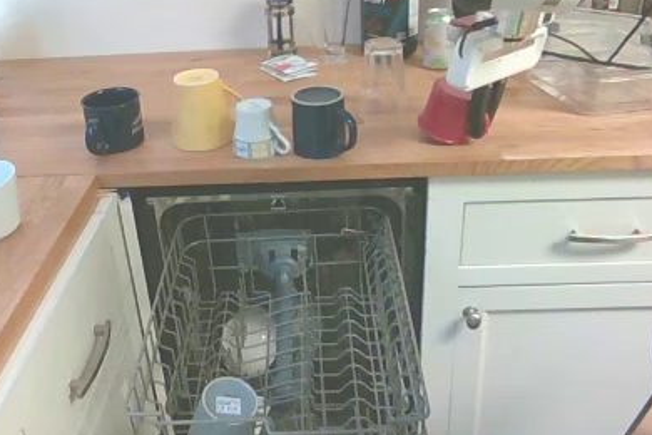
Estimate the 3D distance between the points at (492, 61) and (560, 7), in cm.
14.0
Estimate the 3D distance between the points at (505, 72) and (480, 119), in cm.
8.0
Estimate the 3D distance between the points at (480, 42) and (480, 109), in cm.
13.6
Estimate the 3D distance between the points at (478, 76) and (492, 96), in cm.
8.0
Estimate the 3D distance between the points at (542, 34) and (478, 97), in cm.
13.6
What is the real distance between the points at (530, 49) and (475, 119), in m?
0.13
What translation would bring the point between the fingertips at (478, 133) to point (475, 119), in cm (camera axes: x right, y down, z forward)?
-1.2, -2.1, -2.0
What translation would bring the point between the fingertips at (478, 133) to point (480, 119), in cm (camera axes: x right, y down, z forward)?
-0.7, -2.1, -2.8
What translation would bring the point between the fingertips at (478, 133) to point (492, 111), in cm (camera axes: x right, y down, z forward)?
1.3, -3.4, -2.2
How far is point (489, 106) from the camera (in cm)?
100.2
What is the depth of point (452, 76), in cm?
92.9
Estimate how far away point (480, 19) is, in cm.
93.9
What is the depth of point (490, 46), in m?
0.92
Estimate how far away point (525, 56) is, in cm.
100.1
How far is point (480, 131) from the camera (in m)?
1.02
